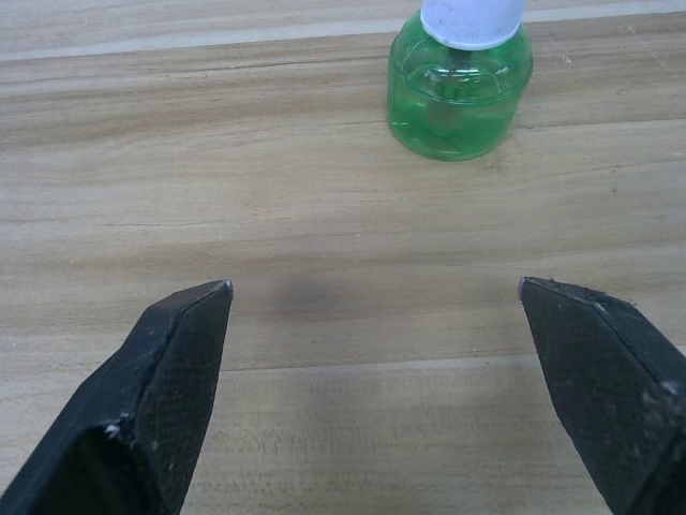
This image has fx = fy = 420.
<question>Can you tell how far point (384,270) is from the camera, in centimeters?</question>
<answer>From the lens, point (384,270) is about 12.5 centimeters away.</answer>
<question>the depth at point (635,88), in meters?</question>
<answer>Measured from the camera, point (635,88) is 0.150 meters away.</answer>
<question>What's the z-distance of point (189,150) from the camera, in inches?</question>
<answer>Point (189,150) is at a depth of 5.8 inches.</answer>
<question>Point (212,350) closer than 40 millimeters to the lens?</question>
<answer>no</answer>
